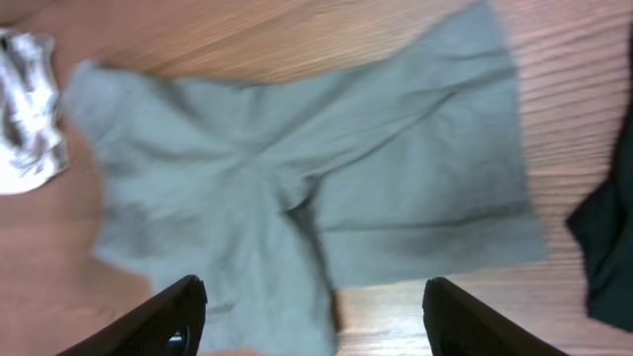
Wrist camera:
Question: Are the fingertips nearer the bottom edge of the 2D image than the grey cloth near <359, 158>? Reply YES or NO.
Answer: YES.

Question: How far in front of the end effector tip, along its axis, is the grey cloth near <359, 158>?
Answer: 26.0 cm.

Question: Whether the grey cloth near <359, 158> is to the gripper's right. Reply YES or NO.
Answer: YES.

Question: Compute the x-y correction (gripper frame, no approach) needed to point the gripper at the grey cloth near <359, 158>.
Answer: Right: 4.9 cm; down: 5.8 cm.

